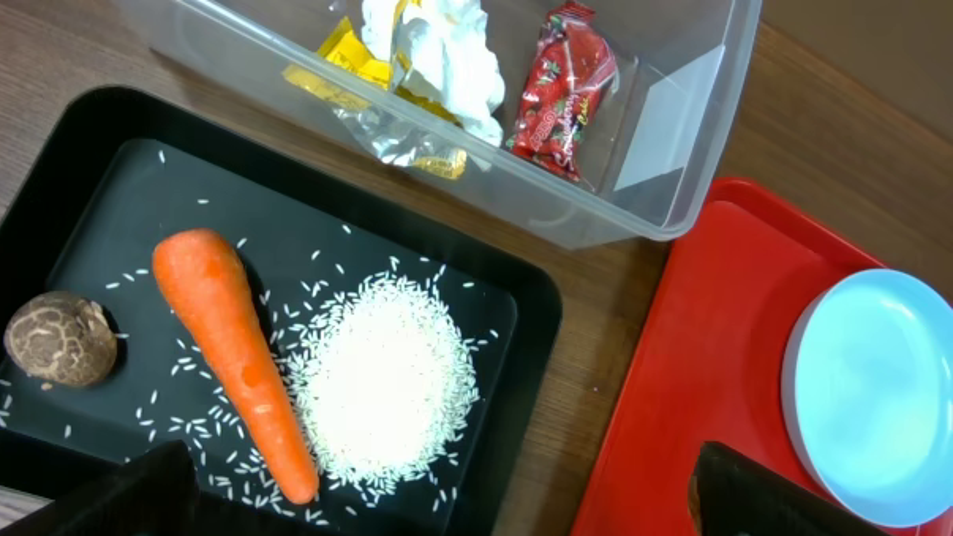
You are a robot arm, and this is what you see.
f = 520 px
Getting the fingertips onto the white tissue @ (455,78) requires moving 5mm to the right, 51mm up and 239mm forward.
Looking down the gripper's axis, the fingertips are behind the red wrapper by 274mm.
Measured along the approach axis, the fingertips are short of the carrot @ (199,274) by 151mm.
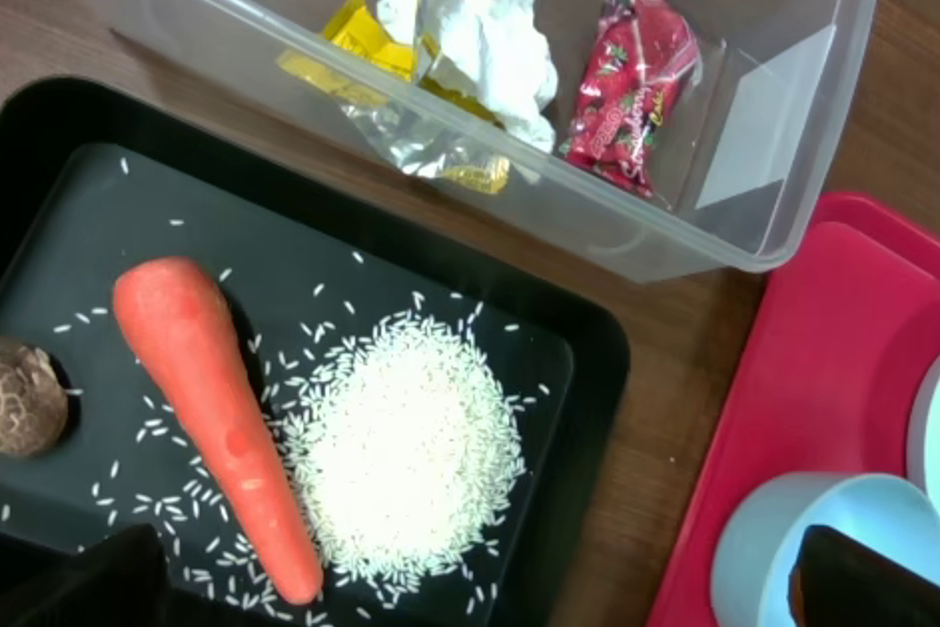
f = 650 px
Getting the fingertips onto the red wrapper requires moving 80mm to the right, 58mm up and 277mm forward.
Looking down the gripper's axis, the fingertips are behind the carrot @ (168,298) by 154mm.
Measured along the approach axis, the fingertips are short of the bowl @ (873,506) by 181mm.
